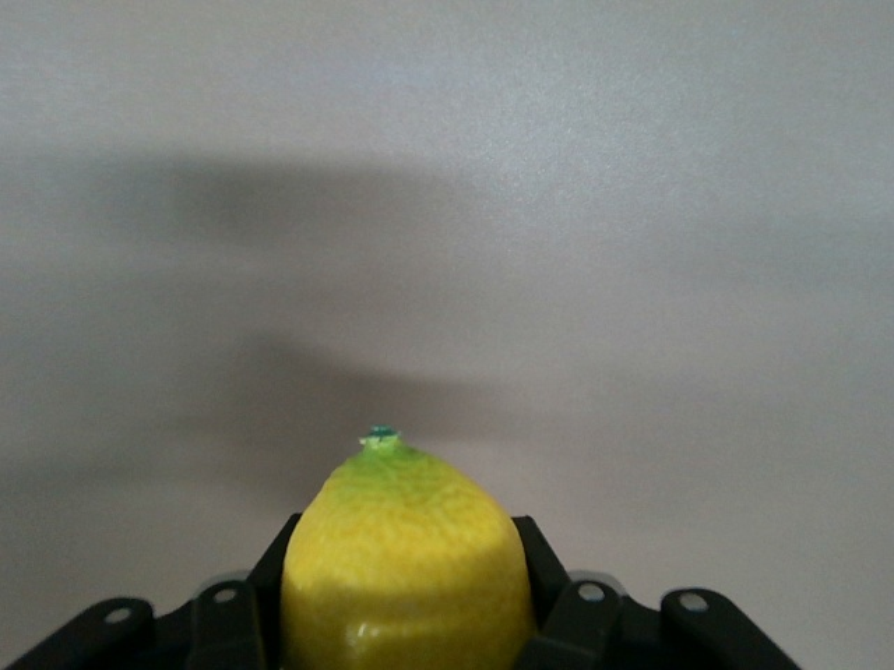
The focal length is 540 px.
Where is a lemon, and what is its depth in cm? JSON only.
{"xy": [405, 572], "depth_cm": 10.2}
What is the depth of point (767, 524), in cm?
27.1
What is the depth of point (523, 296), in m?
0.23
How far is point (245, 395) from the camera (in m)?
0.24
